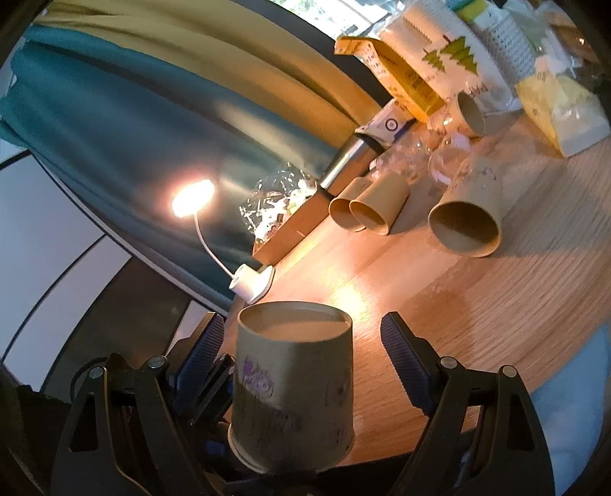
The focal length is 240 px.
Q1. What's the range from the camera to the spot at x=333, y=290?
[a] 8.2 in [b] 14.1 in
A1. [b] 14.1 in

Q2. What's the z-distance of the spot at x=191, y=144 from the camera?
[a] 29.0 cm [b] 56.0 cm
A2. [b] 56.0 cm

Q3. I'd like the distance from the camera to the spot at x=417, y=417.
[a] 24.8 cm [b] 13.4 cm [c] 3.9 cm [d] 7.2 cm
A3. [b] 13.4 cm

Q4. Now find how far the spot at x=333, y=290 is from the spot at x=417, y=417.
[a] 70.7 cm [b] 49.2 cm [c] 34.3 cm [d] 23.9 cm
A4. [d] 23.9 cm

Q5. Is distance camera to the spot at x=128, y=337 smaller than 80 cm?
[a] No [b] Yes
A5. [b] Yes

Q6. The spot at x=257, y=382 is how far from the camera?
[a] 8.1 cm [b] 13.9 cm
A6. [a] 8.1 cm

